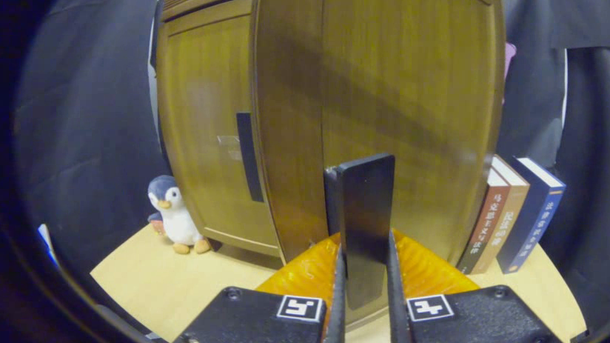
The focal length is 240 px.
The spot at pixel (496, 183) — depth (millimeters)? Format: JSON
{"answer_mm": 297}
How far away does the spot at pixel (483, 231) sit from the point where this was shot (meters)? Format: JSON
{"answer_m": 0.337}
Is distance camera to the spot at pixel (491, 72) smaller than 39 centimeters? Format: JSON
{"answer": true}
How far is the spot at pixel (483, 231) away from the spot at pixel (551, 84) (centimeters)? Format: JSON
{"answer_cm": 84.0}
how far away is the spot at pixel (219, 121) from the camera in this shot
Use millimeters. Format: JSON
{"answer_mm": 354}
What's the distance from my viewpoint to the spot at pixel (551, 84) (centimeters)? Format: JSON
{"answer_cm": 48.9}
